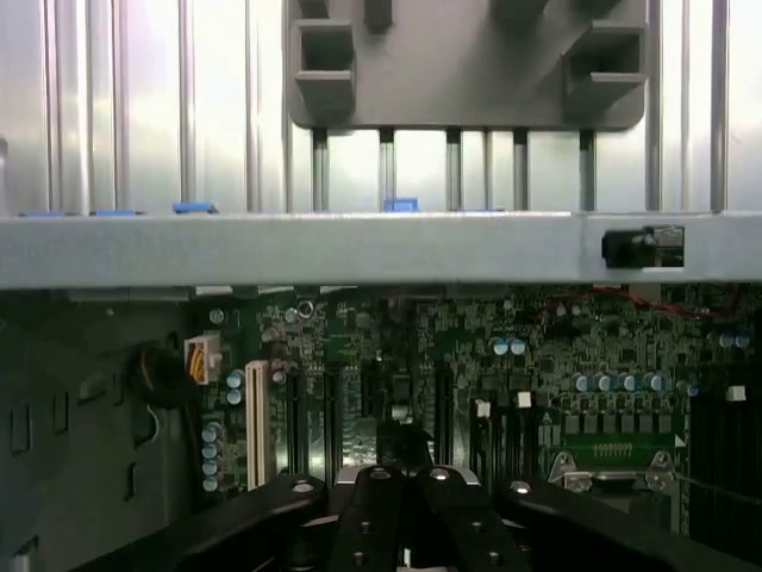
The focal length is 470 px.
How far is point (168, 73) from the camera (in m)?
0.28
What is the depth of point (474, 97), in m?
0.27
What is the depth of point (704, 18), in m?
0.28
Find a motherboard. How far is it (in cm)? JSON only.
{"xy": [569, 384], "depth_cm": 26.1}
